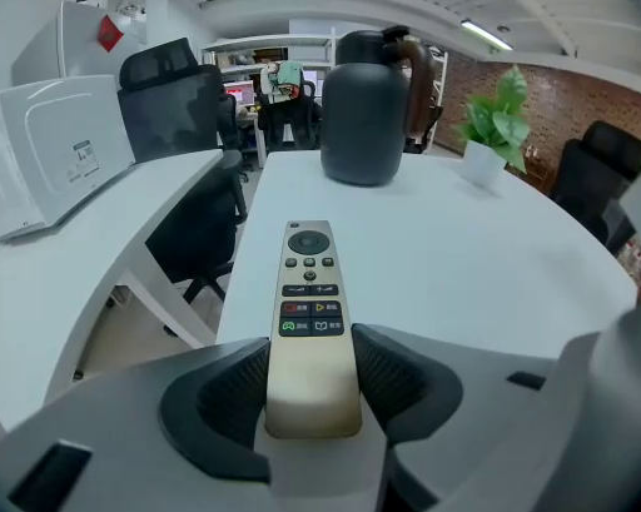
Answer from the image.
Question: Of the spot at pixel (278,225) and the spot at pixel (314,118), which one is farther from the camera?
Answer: spot at pixel (314,118)

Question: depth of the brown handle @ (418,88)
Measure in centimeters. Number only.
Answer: 14.4

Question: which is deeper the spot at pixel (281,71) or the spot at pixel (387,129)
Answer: spot at pixel (281,71)

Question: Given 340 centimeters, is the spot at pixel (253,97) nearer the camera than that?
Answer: yes

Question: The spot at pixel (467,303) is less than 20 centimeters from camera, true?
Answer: yes

